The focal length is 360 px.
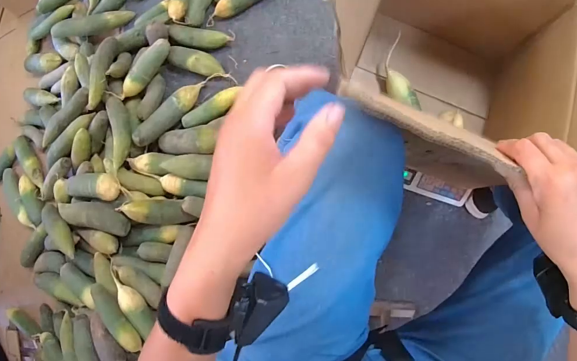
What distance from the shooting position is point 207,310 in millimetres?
230

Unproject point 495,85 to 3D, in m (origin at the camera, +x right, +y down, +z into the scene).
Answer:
(0.414, -0.199, 0.624)

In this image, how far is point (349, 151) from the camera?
1.067 ft

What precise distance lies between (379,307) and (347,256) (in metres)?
0.484

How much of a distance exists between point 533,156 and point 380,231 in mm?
169

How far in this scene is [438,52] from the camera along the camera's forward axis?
26.10 inches

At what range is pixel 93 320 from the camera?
66.5 centimetres

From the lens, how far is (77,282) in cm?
75.9

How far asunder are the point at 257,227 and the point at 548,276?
26.7cm

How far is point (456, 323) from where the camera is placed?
1.274 ft

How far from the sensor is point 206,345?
0.239 meters

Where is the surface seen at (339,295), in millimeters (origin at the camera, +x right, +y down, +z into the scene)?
(50, 116, 346)

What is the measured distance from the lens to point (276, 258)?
1.184ft

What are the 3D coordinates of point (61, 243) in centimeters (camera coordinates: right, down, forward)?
(-51.8, 13.6, 68.4)

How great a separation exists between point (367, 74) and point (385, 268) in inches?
16.75

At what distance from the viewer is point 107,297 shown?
66.3 centimetres
